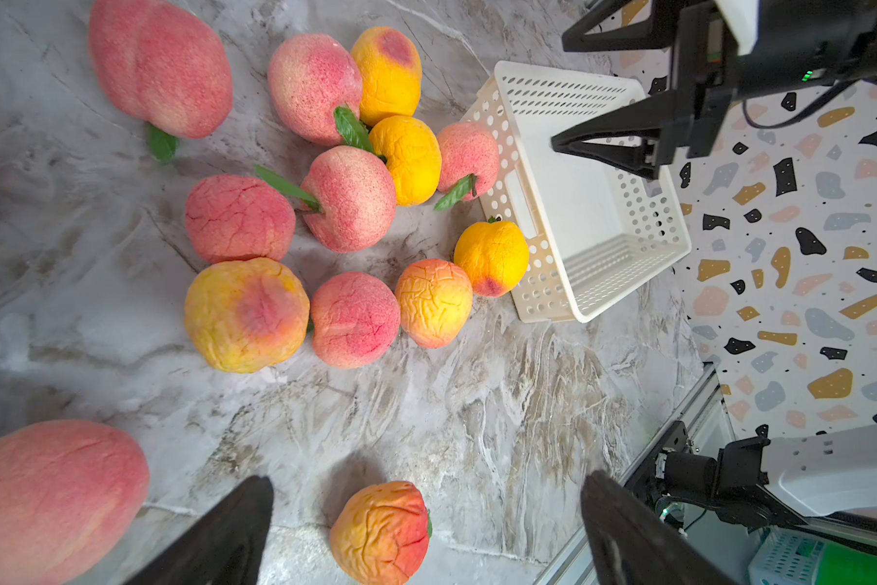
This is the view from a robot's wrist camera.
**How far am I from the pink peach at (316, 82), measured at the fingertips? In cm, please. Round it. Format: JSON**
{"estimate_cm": 25}

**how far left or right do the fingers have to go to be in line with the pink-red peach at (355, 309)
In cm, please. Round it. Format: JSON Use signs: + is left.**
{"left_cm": 5}

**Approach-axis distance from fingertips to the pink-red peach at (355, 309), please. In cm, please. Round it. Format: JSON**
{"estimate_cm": 13}

